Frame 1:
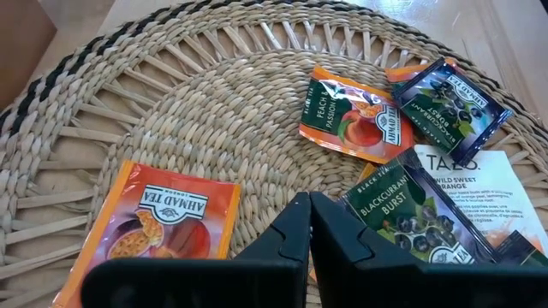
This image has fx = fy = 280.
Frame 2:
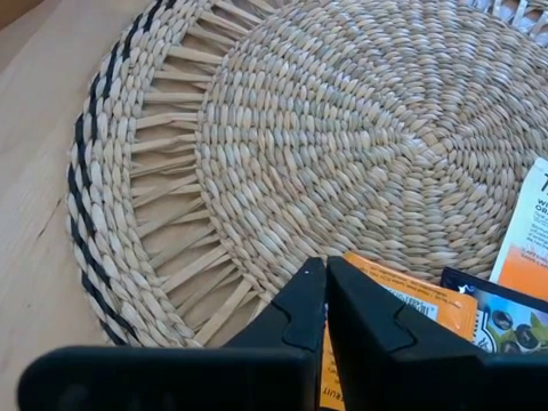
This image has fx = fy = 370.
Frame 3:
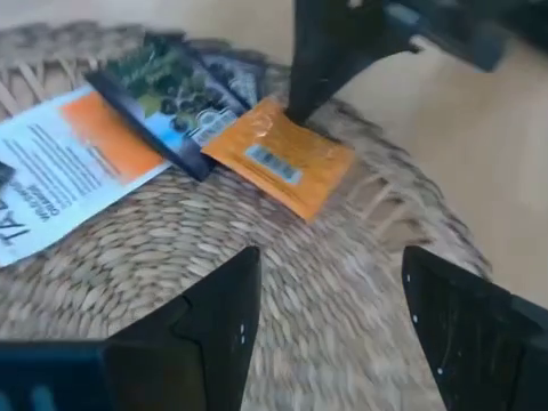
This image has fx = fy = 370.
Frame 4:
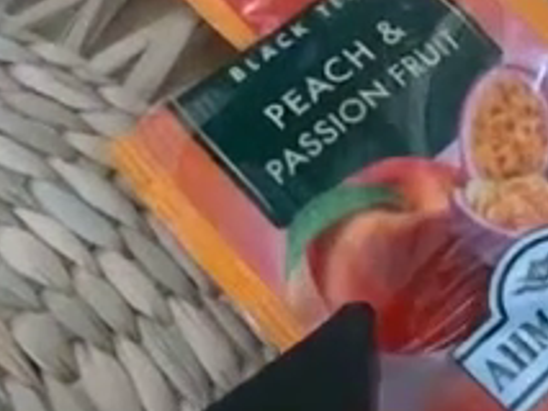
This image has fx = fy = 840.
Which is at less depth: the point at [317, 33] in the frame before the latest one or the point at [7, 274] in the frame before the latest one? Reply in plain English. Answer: Of the point at [7, 274] in the frame before the latest one and the point at [317, 33] in the frame before the latest one, the one nearer the lens is the point at [7, 274] in the frame before the latest one.
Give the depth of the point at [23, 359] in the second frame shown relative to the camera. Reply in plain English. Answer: Relative to the camera, the point at [23, 359] in the second frame shown sits at a depth of 6.1 inches.
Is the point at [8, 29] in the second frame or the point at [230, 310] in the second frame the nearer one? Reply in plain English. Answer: Of the point at [8, 29] in the second frame and the point at [230, 310] in the second frame, the one in front from the camera's view is the point at [230, 310] in the second frame.
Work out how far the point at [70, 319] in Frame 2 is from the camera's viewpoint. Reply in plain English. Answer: Relative to the camera, the point at [70, 319] in Frame 2 sits at a depth of 6.4 inches.
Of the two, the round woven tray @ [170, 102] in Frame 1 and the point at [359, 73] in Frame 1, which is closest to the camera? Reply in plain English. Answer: Of the round woven tray @ [170, 102] in Frame 1 and the point at [359, 73] in Frame 1, the camera is closer to the round woven tray @ [170, 102] in Frame 1.
